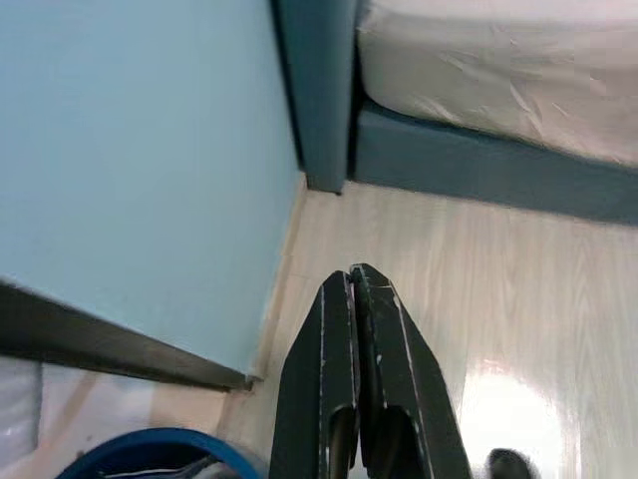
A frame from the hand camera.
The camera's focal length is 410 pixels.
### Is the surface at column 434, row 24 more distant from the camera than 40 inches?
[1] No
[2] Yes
1

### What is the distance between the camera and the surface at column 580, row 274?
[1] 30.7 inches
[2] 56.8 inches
1

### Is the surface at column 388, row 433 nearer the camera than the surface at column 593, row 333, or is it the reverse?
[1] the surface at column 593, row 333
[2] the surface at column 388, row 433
2

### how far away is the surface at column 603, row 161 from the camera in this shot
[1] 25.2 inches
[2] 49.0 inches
1

